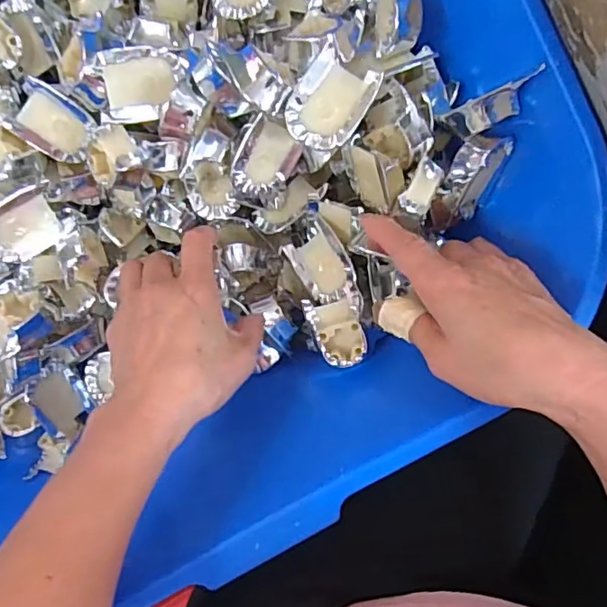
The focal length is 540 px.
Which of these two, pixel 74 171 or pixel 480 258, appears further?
pixel 74 171

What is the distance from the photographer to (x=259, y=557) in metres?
0.28

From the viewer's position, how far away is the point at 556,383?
0.24m

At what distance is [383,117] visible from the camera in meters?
0.33

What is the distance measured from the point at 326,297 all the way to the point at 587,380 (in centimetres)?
16.8

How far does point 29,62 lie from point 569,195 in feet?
1.15

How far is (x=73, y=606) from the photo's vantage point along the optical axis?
22.4cm

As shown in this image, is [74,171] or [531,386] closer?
[531,386]

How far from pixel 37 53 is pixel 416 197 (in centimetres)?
26.6

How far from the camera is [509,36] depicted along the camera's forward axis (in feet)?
1.01

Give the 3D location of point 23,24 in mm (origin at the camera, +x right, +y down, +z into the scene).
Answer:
(-184, -184, 340)

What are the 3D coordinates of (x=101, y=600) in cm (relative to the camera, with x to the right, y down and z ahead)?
(-9.0, 13.2, 23.8)

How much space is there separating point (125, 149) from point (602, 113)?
0.27m

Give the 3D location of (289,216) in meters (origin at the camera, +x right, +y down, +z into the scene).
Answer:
(-0.010, -0.060, 0.370)

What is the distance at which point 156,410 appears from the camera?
0.27m

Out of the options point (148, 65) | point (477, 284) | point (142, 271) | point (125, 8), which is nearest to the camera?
point (477, 284)

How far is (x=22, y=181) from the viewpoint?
0.35 meters

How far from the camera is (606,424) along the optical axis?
231mm

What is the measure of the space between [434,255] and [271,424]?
15.3cm

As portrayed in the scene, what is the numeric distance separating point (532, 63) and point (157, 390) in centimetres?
27.2

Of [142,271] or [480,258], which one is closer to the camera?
[480,258]

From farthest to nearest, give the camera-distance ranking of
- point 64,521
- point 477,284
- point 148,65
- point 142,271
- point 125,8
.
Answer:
point 125,8, point 142,271, point 148,65, point 477,284, point 64,521

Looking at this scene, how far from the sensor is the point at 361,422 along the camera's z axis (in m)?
0.33
